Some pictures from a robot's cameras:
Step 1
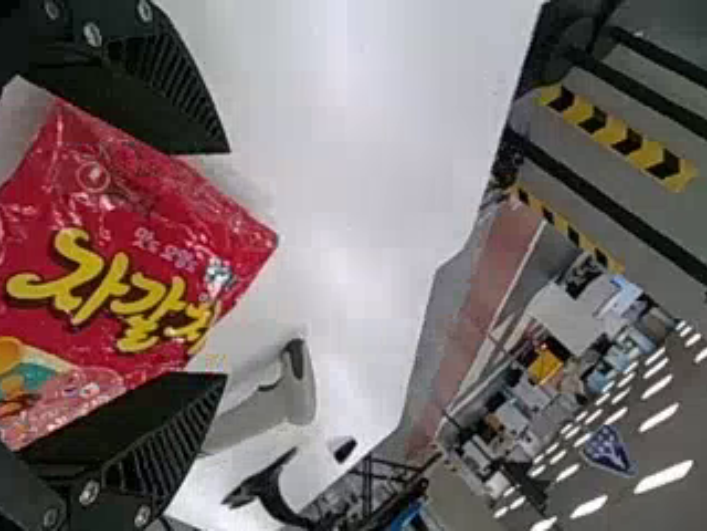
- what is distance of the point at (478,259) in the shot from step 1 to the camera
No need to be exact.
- 3.6 meters
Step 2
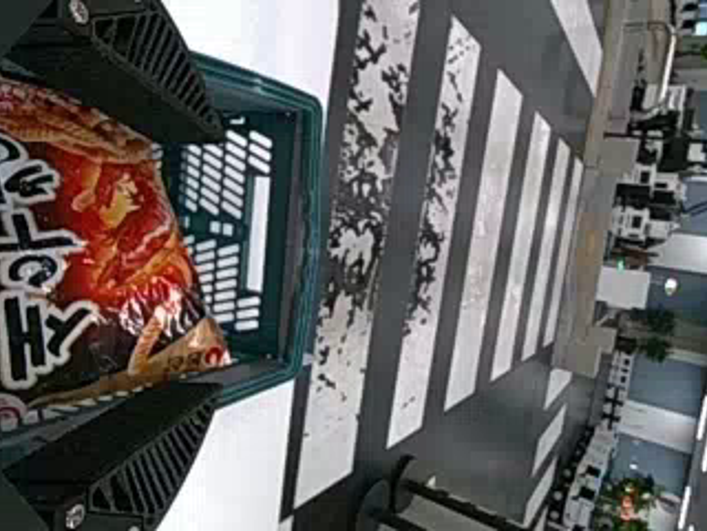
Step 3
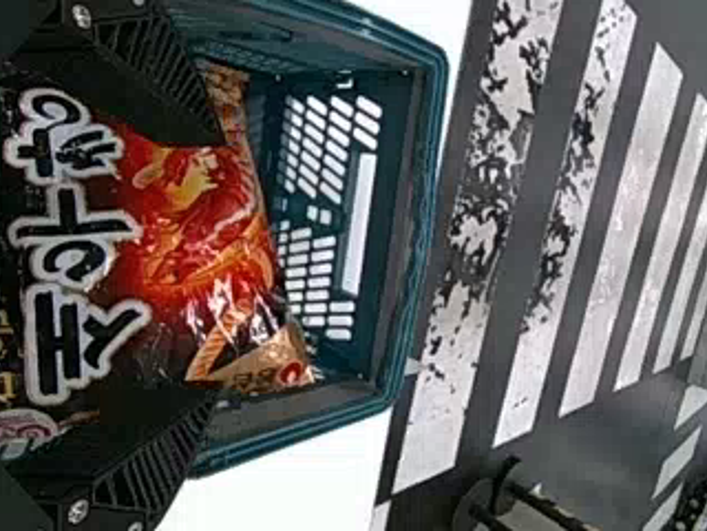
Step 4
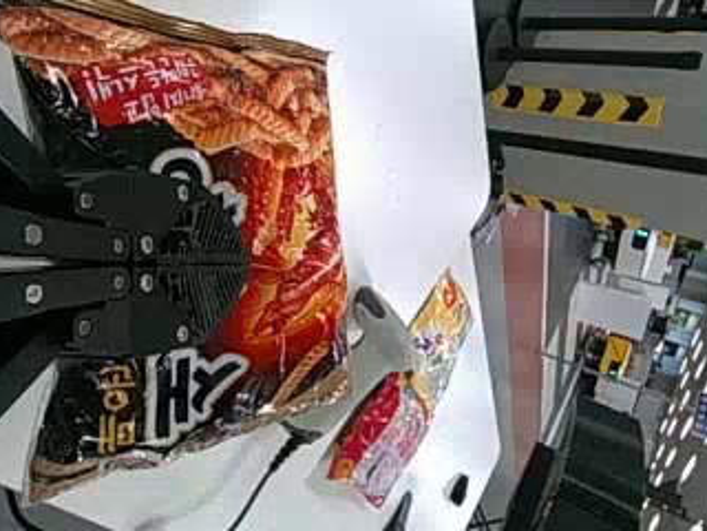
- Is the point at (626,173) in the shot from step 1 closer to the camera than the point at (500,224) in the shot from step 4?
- yes
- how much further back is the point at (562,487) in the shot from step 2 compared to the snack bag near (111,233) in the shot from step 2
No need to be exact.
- 7.9 meters
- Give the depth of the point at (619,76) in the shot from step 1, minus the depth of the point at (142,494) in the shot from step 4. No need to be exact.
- 1.6 meters
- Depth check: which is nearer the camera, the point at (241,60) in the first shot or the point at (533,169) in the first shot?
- the point at (241,60) in the first shot
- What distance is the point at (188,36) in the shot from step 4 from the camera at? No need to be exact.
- 0.3 meters
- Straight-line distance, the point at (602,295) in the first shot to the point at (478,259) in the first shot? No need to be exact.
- 3.9 meters
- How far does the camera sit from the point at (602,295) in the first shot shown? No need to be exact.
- 6.5 meters
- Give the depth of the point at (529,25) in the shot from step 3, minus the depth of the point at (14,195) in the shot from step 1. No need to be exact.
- 1.5 meters
